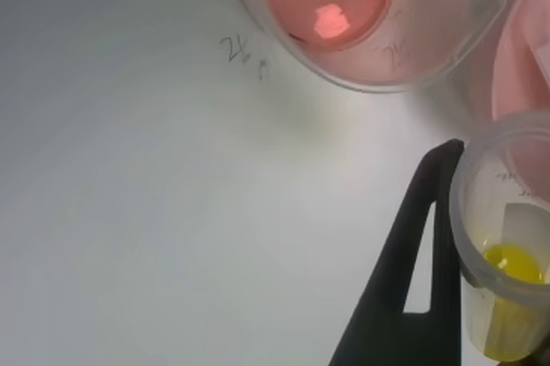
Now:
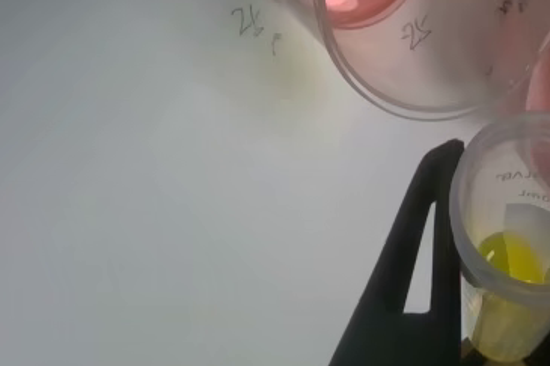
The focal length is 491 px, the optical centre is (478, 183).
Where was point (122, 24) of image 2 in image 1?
[124, 54]
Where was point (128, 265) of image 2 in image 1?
[130, 288]
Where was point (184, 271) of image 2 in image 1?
[184, 296]
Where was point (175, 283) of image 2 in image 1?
[175, 309]
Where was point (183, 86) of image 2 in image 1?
[179, 110]
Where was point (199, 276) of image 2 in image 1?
[199, 301]
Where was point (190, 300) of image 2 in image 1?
[190, 327]
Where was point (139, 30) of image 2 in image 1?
[139, 59]
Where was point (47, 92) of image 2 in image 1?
[57, 117]
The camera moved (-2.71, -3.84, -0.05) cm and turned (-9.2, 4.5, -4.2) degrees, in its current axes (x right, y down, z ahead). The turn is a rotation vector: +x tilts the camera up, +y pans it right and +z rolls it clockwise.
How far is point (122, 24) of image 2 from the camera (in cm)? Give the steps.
Match in image 1: (124, 54)
Lens distortion: small
Without the rotation = (124, 54) rotated by (9.2, -4.5, 4.2) degrees = (51, -78)
Parallax in y = -78 - 24 = -102 px
Pixels from centre = -78 - 183 = -261 px
Depth = (focal length * move down - pixels from centre * move ahead) / parallax = (491 * (-3.84) - (-261) * (-0.05)) / (-102) = (-1885.44 - 13.05) / (-102) = -1898.49 / (-102) = 18.6 cm
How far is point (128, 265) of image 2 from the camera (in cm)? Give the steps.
Match in image 1: (130, 288)
Lens distortion: small
Without the rotation = (130, 288) rotated by (9.2, -4.5, 4.2) degrees = (71, 183)
Parallax in y = 183 - 265 = -82 px
Pixels from centre = 183 - 183 = 0 px
Depth = (focal length * move down - pixels from centre * move ahead) / parallax = (491 * (-3.84) - 0 * (-0.05)) / (-82) = (-1885.44 - 0) / (-82) = -1885.44 / (-82) = 23.0 cm
